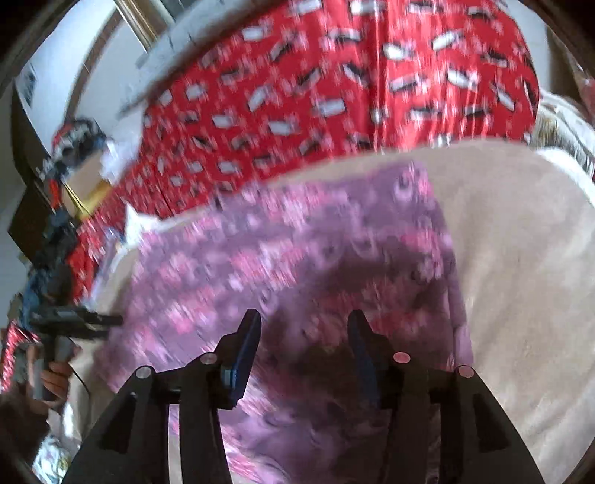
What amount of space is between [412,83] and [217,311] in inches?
14.13

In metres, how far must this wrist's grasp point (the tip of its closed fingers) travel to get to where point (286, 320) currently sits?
0.027

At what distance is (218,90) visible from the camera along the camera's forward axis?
0.289 metres

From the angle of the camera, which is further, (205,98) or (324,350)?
(205,98)

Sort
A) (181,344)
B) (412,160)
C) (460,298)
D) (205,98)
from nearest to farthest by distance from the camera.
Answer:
(460,298)
(181,344)
(412,160)
(205,98)

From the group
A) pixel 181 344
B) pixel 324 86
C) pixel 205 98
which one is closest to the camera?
pixel 181 344

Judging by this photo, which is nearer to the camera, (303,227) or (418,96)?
(303,227)

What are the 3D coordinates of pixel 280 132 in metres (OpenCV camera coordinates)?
(-0.034, -0.198, 0.334)

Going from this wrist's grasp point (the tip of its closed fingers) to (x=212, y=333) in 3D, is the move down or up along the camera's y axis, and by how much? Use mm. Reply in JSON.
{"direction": "down", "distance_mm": 27}

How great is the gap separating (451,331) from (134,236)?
81.2cm

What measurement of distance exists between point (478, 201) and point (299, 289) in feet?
0.550

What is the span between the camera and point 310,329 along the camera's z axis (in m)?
0.142

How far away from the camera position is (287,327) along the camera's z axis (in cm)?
14.9

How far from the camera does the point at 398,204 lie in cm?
17.0

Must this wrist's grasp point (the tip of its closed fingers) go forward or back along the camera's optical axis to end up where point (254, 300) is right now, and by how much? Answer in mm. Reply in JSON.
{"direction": "forward", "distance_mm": 43}

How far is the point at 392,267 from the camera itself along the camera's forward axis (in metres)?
0.146

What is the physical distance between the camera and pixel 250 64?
0.249m

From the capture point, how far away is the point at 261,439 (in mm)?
110

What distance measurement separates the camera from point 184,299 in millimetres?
212

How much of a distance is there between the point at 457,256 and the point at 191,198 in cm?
54.6

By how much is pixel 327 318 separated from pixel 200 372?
3.58 inches

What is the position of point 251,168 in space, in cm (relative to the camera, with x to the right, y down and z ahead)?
(-9.3, -16.2, 40.3)

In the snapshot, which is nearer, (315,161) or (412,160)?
(412,160)

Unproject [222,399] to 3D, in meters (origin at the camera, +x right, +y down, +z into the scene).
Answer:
(-0.028, 0.051, 0.065)

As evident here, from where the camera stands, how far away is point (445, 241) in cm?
14.1

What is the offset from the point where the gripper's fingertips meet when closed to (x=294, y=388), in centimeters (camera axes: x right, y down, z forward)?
(-0.5, 4.7, -0.3)

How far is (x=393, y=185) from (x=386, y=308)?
0.108 m
